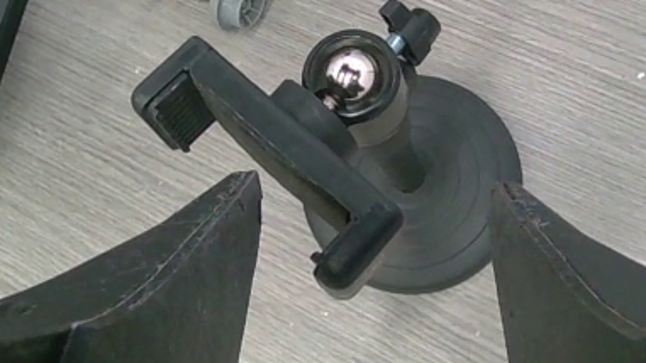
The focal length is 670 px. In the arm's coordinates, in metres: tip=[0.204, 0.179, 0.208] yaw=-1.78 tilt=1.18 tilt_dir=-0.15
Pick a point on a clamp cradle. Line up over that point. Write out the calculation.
Clamp cradle: pixel (345, 155)
Going straight down, the gripper lands at: (376, 201)
Gap right in the picture ≈ -0.010 m
Gap up in the picture ≈ 0.015 m
Picture right, in the arm's axes = (cos(yaw), sin(yaw)) = (cos(-1.78), sin(-1.78)) = (-0.208, -0.978)
Picture up, in the arm's axes = (-sin(yaw), cos(yaw)) = (0.978, -0.208)
Move = gap right × picture right + gap up × picture up = -0.010 × (-0.208, -0.978) + 0.015 × (0.978, -0.208) = (0.017, 0.007) m
Target = tip + move = (0.204, 0.179) + (0.017, 0.007) = (0.221, 0.186) m
Length of the move = √(0.017² + 0.007²) = 0.018 m
Lined up before the move (within 0.02 m)? 0.018 < 0.02, so yes
